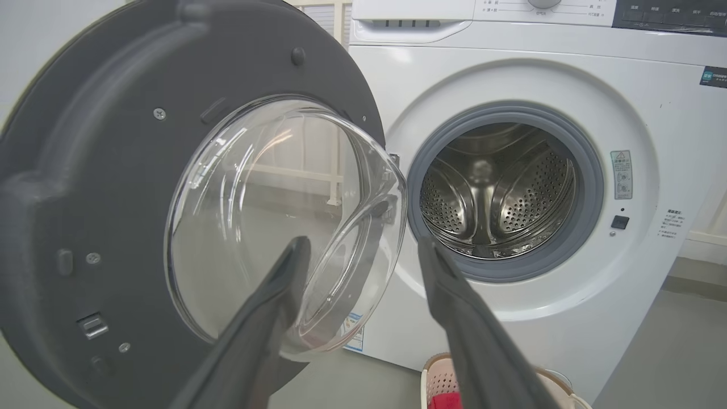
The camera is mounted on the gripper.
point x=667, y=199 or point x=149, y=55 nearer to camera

point x=149, y=55

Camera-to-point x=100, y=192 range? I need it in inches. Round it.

about 6 in

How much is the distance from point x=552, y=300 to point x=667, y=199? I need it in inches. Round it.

about 9 in

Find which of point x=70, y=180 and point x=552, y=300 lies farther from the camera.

point x=552, y=300

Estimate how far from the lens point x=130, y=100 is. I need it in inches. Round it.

about 6 in

